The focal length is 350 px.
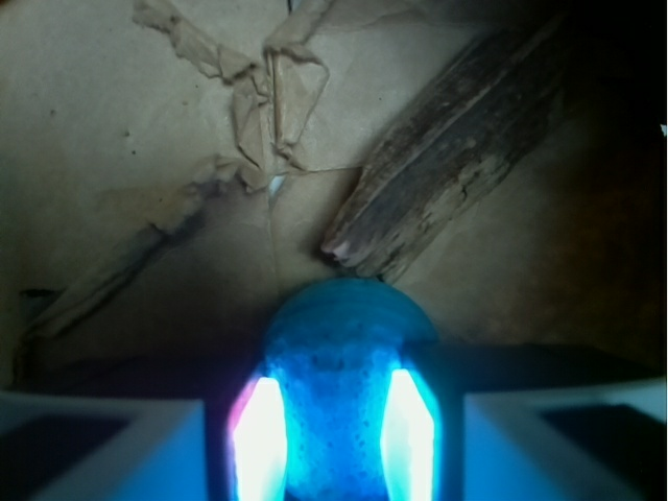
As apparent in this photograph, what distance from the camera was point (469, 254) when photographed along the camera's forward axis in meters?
0.076

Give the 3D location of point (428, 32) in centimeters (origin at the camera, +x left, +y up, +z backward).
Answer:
(-2.3, 4.6, -6.9)

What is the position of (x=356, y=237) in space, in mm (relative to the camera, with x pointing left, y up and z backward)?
(-8, 4, -69)

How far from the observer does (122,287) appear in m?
0.065

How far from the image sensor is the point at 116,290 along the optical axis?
0.065m

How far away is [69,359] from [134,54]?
0.196 feet

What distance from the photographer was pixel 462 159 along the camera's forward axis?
2.76 inches

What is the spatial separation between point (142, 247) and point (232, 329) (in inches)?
0.93

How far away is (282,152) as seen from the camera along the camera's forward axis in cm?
6.7

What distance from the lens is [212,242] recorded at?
0.221 feet

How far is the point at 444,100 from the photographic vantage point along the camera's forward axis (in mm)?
69

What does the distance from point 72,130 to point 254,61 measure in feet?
0.118

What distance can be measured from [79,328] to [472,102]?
9.0cm

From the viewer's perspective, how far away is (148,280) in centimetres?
6.6

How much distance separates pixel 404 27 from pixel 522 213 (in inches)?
1.87

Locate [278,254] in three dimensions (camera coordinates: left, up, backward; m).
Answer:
(0.008, 0.000, -0.070)

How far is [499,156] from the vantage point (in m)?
0.072

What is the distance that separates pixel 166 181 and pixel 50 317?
0.035 metres
